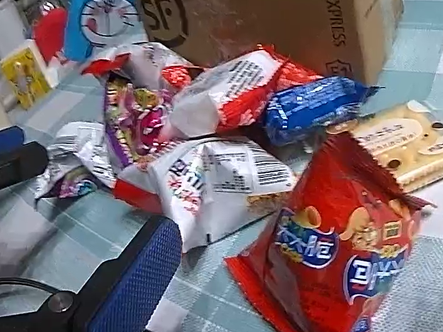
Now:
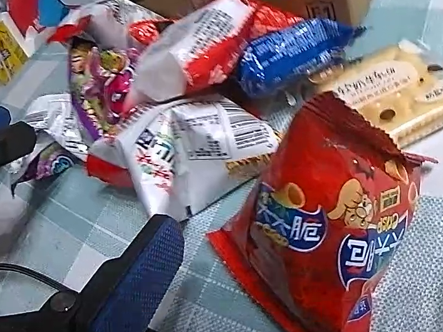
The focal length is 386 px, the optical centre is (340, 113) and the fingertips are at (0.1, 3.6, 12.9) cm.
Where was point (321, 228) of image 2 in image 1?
[332, 247]
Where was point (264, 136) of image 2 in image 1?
[283, 176]
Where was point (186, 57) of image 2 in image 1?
[221, 99]
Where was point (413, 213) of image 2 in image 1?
[412, 249]
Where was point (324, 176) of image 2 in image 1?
[338, 202]
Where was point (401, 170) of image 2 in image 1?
[403, 209]
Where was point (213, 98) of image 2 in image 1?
[241, 139]
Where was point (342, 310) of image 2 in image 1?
[345, 324]
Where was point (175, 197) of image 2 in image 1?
[199, 222]
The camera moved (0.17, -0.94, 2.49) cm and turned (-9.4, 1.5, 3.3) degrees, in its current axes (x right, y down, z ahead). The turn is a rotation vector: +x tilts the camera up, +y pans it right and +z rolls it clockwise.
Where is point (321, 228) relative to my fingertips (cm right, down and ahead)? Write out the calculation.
Match in image 1: (332, 247)
Lens distortion: small
With the camera's turn undone = (332, 247) rotated by (9.4, -1.5, -3.3) degrees = (328, 180)
Parallax in y = 180 − 228 = -48 px
Pixels from centre = 180 − 113 = 67 px
Depth = (focal length × move down − pixels from centre × move ahead) ÷ parallax = (386 × (-0.94) − 67 × 2.49) ÷ (-48) = (-362.84 − 166.83) ÷ (-48) = -529.67 ÷ (-48) = 11.0 cm
Right of the camera = (x − centre x) × depth ÷ focal length = (321 − 340) × 11.0 ÷ 386 = -0.5 cm
Down from the camera = (y − centre y) × depth ÷ focal length = (228 − 113) × 11.0 ÷ 386 = 3.3 cm
From the fingertips = (right, down, depth) − fingertips = (-0.5, 3.3, 11.0) − (0.1, 3.6, 12.9) = (-0.6, -0.3, -1.9) cm
If I closed now, would that point be between the fingertips? yes
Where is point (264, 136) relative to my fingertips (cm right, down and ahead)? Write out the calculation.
Match in image 1: (283, 176)
Lens distortion: small
With the camera's turn undone = (283, 176) rotated by (9.4, -1.5, -3.3) degrees = (275, 116)
Parallax in y = 116 − 136 = -20 px
Pixels from centre = 116 − 113 = 3 px
Depth = (focal length × move down − pixels from centre × move ahead) ÷ parallax = (386 × (-0.94) − 3 × 2.49) ÷ (-20) = (-362.84 − 7.47) ÷ (-20) = -370.31 ÷ (-20) = 18.5 cm
Right of the camera = (x − centre x) × depth ÷ focal length = (264 − 340) × 18.5 ÷ 386 = -3.6 cm
Down from the camera = (y − centre y) × depth ÷ focal length = (136 − 113) × 18.5 ÷ 386 = 1.1 cm
From the fingertips = (right, down, depth) − fingertips = (-3.6, 1.1, 18.5) − (0.1, 3.6, 12.9) = (-3.7, -2.5, 5.6) cm
If I closed now, would that point be between the fingertips? no
